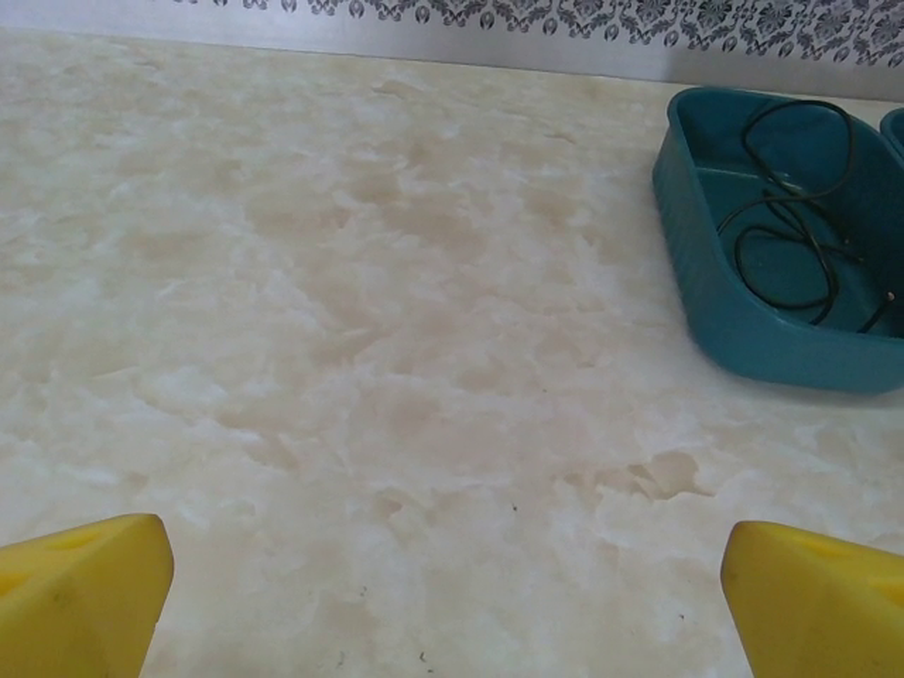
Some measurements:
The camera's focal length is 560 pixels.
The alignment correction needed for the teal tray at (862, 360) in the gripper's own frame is 8.7 inches to the right and 2.6 inches down.
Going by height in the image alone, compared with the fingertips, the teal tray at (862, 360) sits higher.
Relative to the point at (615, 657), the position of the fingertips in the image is higher.
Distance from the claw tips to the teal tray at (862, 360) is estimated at 11.8 inches.
